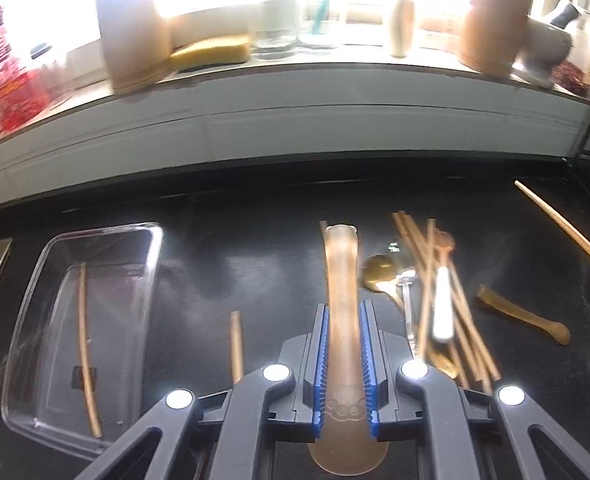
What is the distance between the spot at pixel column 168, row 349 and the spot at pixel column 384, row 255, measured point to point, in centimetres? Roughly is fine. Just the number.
26
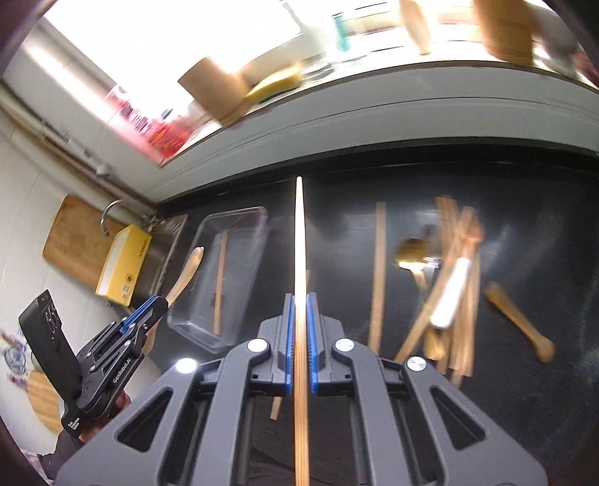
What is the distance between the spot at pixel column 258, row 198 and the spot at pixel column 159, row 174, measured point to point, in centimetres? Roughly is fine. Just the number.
41
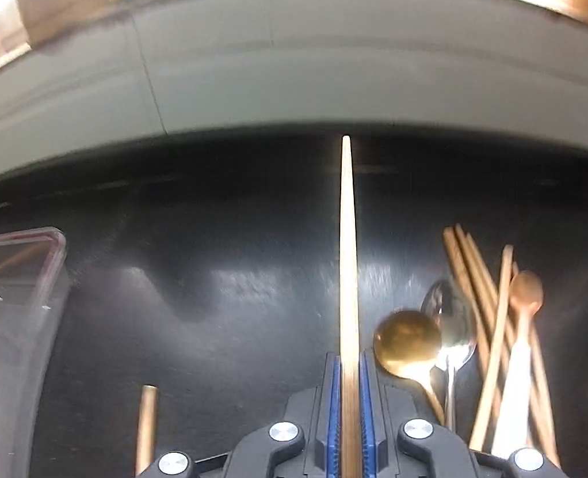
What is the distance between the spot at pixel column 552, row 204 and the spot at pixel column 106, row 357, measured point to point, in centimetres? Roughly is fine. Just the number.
40
